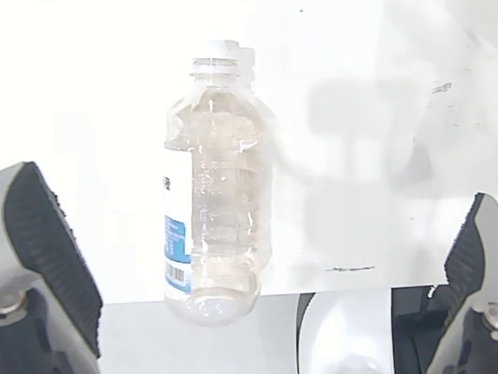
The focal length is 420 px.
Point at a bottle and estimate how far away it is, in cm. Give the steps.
Position in the image: (217, 145)
Edge pixels: (216, 41), (216, 324)
Size in pixels = 324 - 41 = 283 px
Actual size ≈ 18.9 cm
Depth = focal length · actual size / size in pixels = 420 · 18.9 / 283 = 28.0 cm
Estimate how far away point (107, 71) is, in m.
0.301
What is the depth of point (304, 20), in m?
0.285
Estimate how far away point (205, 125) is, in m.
0.281
